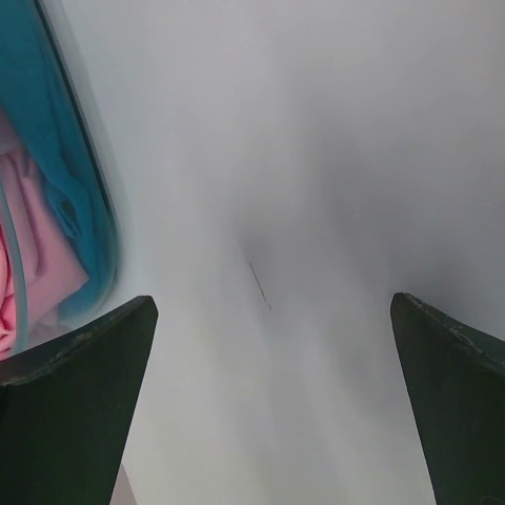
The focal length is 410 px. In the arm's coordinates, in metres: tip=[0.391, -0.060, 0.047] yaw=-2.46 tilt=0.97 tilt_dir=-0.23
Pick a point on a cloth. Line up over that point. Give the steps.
Cloth: pixel (4, 42)
Spot straight below the gripper: (327, 286)
Error right in the picture ≈ -0.219 m
Error up in the picture ≈ 0.134 m
Picture right, in the arm's axes = (cos(yaw), sin(yaw)) = (cos(-2.46), sin(-2.46)) = (-0.777, -0.630)
Picture up, in the arm's axes = (-sin(yaw), cos(yaw)) = (0.630, -0.777)
Move = error right × picture right + error up × picture up = -0.219 × (-0.777, -0.630) + 0.134 × (0.630, -0.777) = (0.255, 0.034) m
New position = tip + move = (0.391, -0.060) + (0.255, 0.034) = (0.646, -0.026) m
Length of the move = √(0.255² + 0.034²) = 0.257 m
Lined up before the move (within 0.02 m)? 0.257 ≥ 0.02, so no
